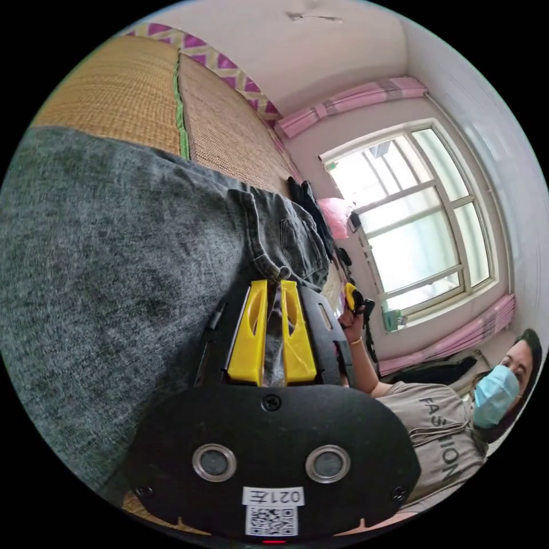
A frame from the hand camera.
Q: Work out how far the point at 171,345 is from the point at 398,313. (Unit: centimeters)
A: ~180.2 centimeters
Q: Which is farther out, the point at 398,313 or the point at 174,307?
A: The point at 398,313
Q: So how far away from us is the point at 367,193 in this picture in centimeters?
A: ~133.5 centimeters
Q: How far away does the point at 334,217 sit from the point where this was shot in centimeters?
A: ~98.1 centimeters
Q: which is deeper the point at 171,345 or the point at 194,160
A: The point at 194,160
